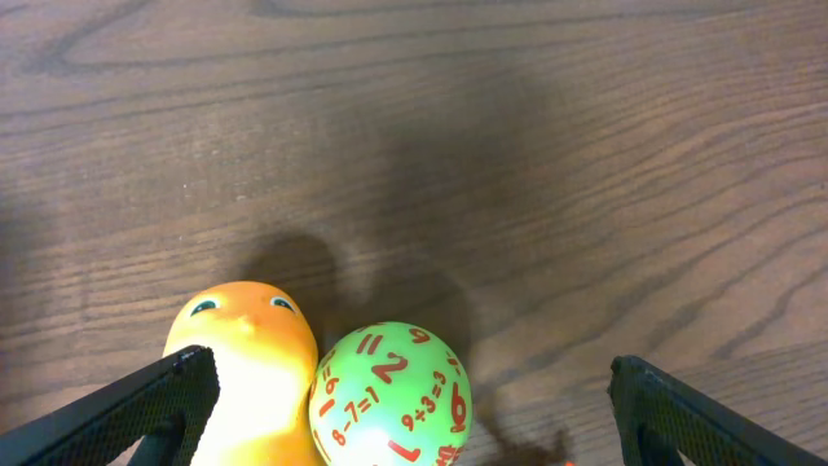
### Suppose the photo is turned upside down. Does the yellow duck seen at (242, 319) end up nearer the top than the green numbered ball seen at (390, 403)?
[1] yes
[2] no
[2]

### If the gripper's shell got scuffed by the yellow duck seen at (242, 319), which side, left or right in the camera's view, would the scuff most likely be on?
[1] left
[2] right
[1]

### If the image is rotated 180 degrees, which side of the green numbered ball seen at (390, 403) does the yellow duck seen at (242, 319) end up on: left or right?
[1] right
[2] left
[1]

